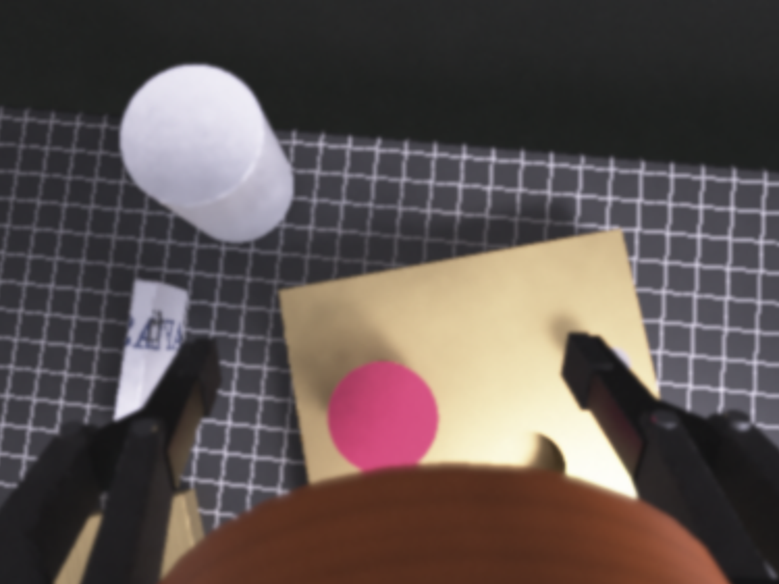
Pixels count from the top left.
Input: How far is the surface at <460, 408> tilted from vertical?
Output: 90°
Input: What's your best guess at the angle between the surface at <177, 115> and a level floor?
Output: 0°
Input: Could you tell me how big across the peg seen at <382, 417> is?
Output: 0.036 meters
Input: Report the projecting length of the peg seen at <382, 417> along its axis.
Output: 0.035 meters
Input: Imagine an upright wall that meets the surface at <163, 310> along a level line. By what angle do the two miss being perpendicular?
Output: 89°
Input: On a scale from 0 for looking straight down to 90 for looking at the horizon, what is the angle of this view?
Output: 7°
